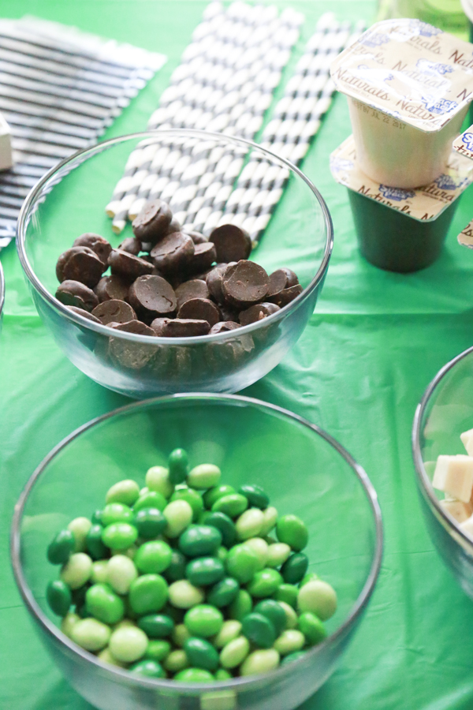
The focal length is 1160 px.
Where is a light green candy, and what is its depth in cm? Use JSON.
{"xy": [121, 573], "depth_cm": 37.0}
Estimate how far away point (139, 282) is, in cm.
48.1
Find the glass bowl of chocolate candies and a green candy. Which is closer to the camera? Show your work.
Glass bowl of chocolate candies: pixel (173, 262), depth: about 49.5 cm
Green candy: pixel (148, 594), depth: about 36.4 cm
Comparison: 36.4 < 49.5
Answer: green candy
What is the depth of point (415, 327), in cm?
52.8
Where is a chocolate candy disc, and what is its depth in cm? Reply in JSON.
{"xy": [244, 284], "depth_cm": 48.0}
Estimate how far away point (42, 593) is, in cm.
37.9
